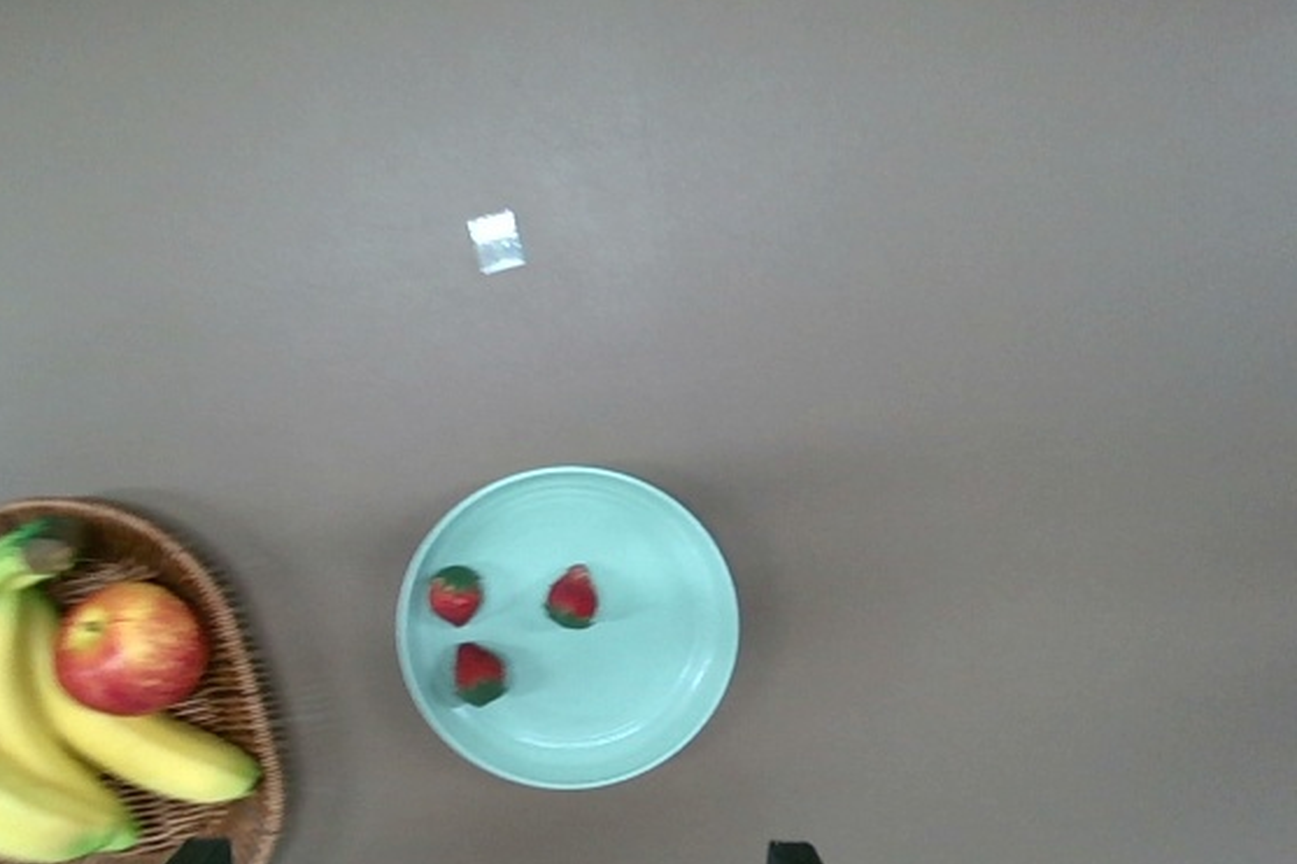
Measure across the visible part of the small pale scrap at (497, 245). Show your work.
Physical span ≈ 3.2 cm
Edge pixels: (489, 216), (505, 272)
Span in pixels = √((505 - 489)² + (272 - 216)²) = 58 px
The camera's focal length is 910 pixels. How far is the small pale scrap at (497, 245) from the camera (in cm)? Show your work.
Distance from the camera = focal length · physical span / span in pixels = 910 · 3.2 / 58 = 50.2 cm
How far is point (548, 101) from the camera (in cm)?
49.2
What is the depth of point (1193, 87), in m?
0.491
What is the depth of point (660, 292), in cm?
51.4
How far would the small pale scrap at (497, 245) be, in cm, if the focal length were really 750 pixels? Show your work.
Distance from the camera = focal length · physical span / span in pixels = 750 · 3.2 / 58 = 41.4 cm
